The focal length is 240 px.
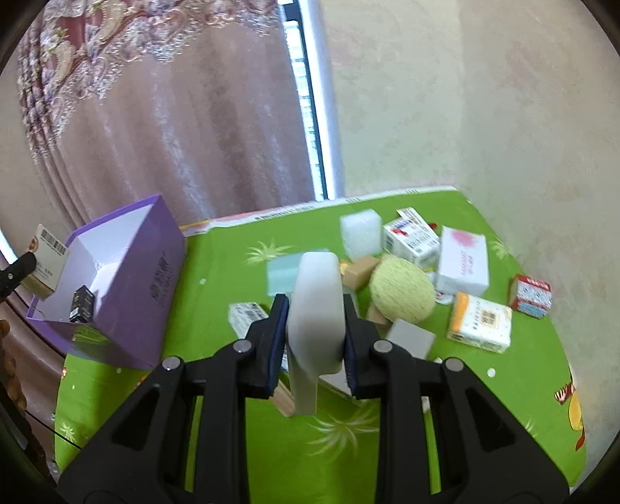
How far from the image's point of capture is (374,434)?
0.567ft

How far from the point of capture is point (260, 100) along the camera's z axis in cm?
48.2

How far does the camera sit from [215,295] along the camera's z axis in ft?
1.016

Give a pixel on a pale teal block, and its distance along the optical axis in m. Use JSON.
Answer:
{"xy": [280, 271], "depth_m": 0.287}

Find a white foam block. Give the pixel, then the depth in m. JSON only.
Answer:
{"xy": [316, 310], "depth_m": 0.094}

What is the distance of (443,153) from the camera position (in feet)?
1.331

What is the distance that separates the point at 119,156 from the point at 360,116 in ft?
2.039

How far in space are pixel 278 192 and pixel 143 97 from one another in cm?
47.4

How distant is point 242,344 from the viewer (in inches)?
3.15

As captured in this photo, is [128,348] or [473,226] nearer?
[128,348]

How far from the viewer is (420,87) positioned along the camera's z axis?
315 millimetres

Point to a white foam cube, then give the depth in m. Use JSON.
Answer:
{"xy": [360, 232], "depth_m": 0.307}

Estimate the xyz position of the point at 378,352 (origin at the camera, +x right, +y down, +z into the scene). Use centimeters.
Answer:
(2.3, 3.5, 7.5)

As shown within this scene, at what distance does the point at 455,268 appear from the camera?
0.246 metres

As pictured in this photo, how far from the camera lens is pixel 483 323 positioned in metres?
0.198

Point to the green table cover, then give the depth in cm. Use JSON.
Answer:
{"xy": [274, 452], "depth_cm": 16.7}

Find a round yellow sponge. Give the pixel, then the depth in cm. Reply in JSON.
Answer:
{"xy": [401, 291], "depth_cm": 24.1}

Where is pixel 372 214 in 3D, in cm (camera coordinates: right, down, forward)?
(8.0, -4.9, 30.7)

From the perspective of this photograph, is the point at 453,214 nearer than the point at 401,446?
No

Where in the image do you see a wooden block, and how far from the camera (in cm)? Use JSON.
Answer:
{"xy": [360, 271], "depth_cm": 27.2}

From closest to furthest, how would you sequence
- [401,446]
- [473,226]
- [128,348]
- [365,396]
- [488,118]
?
[401,446]
[365,396]
[128,348]
[488,118]
[473,226]

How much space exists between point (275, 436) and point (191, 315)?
19.3 centimetres

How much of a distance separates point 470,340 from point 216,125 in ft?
2.111
